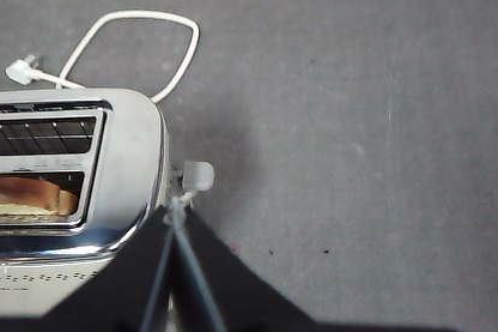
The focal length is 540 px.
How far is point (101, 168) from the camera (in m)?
0.407
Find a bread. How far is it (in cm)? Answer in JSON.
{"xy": [4, 198], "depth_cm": 36.6}
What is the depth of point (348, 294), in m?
0.498
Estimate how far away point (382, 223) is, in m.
0.530
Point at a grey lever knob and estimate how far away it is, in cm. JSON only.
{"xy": [198, 175], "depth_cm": 44.4}
